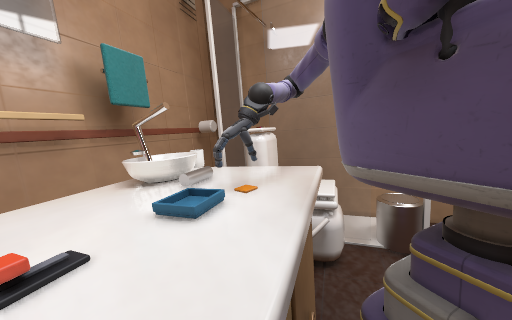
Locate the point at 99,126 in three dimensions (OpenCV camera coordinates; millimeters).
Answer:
(-954, -204, 1215)

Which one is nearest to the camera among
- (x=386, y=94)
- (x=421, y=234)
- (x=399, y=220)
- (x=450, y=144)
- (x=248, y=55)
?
(x=450, y=144)

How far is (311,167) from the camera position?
81.8 centimetres

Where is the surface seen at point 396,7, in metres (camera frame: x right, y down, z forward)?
(0.185, -0.200, 0.262)

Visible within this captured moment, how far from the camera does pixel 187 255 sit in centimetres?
28.0

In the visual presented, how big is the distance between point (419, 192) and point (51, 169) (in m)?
1.466

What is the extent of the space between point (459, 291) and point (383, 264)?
3.726 ft

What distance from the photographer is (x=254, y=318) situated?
177 millimetres

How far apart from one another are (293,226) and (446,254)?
0.293 meters

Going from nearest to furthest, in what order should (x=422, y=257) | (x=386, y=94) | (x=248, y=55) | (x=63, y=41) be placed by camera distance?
1. (x=386, y=94)
2. (x=422, y=257)
3. (x=63, y=41)
4. (x=248, y=55)

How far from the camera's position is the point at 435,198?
0.309m

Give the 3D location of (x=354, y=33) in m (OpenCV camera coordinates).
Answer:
(0.176, -0.226, 0.356)

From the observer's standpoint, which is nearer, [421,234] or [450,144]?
[450,144]

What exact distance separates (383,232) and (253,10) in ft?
7.599

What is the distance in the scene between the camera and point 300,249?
303mm

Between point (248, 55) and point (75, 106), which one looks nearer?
point (75, 106)

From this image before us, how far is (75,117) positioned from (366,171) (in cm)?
128.0

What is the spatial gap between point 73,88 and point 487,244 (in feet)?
5.503

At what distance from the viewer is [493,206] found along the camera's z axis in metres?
0.248

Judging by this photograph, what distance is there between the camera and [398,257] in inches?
52.89

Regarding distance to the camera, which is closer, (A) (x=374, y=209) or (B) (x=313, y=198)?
(B) (x=313, y=198)

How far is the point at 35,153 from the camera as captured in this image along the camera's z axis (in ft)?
3.129

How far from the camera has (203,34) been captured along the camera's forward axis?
7.249 feet
